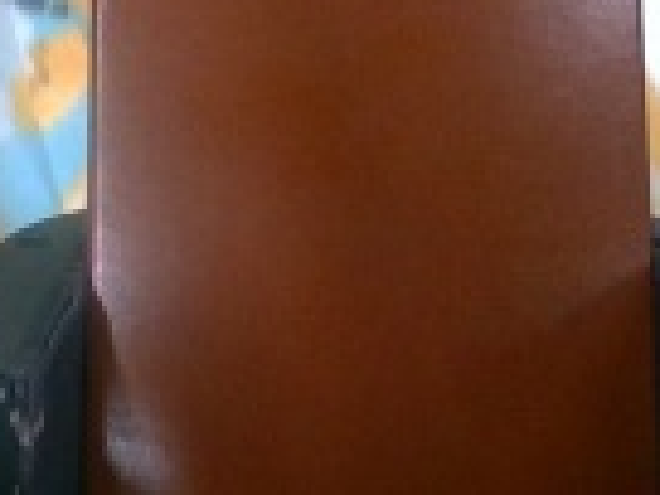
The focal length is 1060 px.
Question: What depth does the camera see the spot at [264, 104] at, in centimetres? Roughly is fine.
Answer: 8 centimetres

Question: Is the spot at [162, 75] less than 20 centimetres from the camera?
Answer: Yes

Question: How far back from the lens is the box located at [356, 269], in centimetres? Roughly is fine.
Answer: 8 centimetres

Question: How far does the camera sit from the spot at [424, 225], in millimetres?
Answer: 79 millimetres

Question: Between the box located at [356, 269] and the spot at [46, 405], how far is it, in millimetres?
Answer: 25 millimetres

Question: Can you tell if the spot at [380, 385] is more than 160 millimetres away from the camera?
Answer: No

